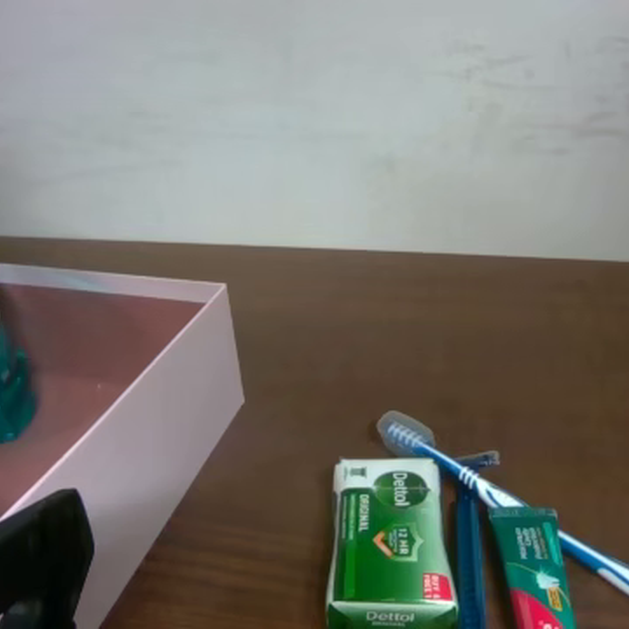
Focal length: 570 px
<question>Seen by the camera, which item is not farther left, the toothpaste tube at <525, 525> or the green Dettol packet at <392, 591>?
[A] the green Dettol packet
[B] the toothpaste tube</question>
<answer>B</answer>
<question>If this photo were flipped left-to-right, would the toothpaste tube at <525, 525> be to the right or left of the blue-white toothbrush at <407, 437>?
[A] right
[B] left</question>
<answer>B</answer>
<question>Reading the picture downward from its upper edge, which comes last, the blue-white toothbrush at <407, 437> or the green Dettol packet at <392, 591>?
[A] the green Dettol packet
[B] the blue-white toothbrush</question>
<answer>A</answer>
